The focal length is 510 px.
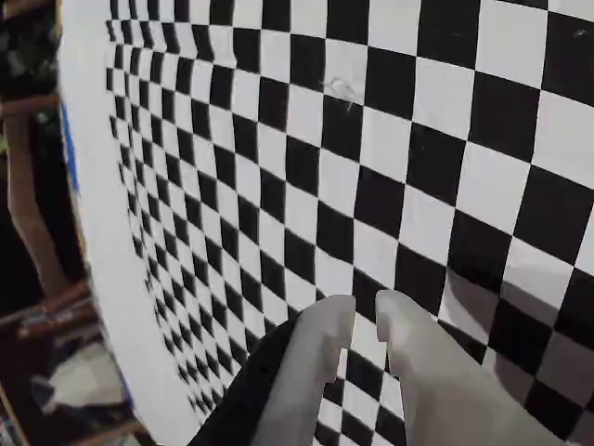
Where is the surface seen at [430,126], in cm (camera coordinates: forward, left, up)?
(14.1, -2.7, 2.6)

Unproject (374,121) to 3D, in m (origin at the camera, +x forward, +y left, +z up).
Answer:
(0.157, -0.013, 0.031)

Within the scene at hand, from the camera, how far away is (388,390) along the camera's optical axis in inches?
7.61

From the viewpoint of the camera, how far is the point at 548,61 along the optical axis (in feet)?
0.35

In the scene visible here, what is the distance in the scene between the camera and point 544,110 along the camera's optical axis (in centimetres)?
11.2

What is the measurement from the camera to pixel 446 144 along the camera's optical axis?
0.456ft

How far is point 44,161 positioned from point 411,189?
2.687 ft

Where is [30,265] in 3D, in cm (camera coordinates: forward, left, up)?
(72.9, 52.6, -8.0)

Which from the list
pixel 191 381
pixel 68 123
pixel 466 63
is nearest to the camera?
pixel 466 63

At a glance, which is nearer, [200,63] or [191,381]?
[200,63]

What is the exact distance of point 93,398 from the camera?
1.17 meters

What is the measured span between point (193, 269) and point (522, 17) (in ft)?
0.85

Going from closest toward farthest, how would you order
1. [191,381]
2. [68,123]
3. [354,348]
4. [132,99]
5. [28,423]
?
[354,348] < [132,99] < [191,381] < [68,123] < [28,423]

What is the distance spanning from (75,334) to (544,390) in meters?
1.38

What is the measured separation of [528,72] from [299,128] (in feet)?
0.32

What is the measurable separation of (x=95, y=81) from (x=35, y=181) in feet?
1.48

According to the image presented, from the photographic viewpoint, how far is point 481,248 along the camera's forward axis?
0.458 feet

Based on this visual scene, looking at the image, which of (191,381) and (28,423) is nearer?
(191,381)

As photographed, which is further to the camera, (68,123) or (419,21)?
(68,123)

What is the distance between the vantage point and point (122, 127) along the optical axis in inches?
13.83

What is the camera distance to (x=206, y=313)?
12.51 inches

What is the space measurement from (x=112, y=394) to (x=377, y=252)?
1301 mm

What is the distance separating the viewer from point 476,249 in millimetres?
141
